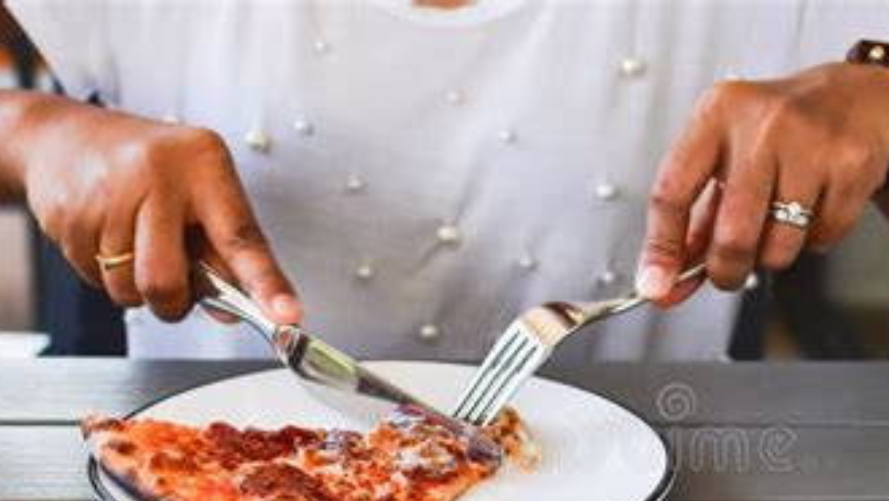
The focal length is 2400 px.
How wide is the metal fork @ x=534, y=348 from the gripper's point of view? I need it in mm. Roughly is fine. Reply in plain English.
The metal fork @ x=534, y=348 is approximately 23 mm in width.
How far is the pizza slice @ x=308, y=472 from me, looking through this camera? I need it in mm. Roughly is fine. Reply in plain English.
The pizza slice @ x=308, y=472 appears at a camera distance of 1055 mm.
How far into the scene is the metal fork @ x=534, y=348, counting from the camera? I need it in mm. Roughly is fine. Reply in plain English.
The camera sees the metal fork @ x=534, y=348 at a depth of 1122 mm.
